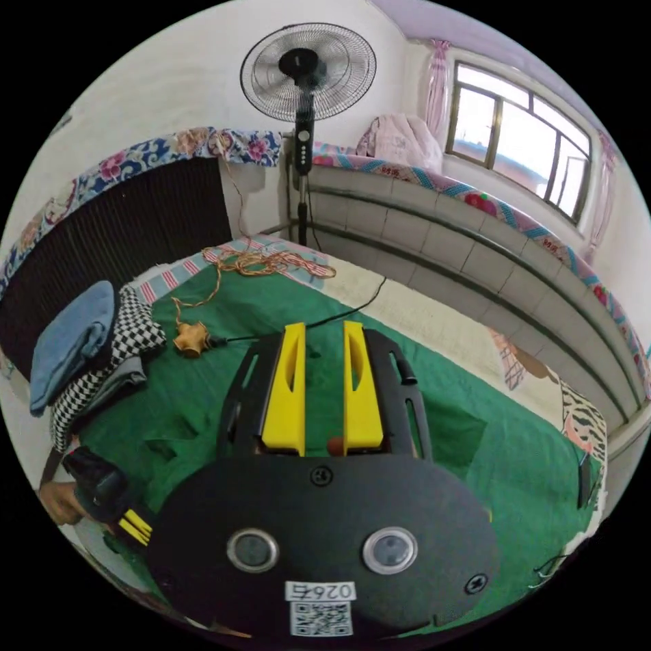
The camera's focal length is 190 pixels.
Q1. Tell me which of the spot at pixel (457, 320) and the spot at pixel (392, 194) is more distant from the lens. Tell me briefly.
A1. That's the spot at pixel (392, 194).

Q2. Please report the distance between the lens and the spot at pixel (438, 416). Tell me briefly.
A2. About 29.9 centimeters.

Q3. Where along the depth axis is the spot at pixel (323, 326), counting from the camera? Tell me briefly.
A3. 44.3 centimeters or so.

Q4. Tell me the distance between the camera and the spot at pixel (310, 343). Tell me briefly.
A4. Maybe 40.8 centimeters.

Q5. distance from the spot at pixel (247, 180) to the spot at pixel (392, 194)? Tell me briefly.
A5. It comes to 80.7 centimeters.

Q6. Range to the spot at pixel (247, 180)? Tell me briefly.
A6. I'd say 87.2 centimeters.

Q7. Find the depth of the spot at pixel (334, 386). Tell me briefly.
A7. Roughly 36.4 centimeters.

